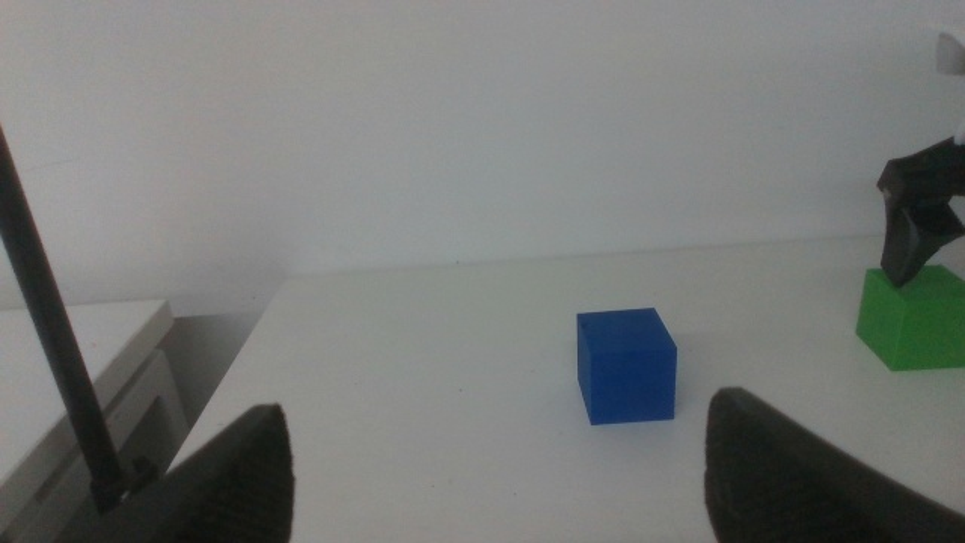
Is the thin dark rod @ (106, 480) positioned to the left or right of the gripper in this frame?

left

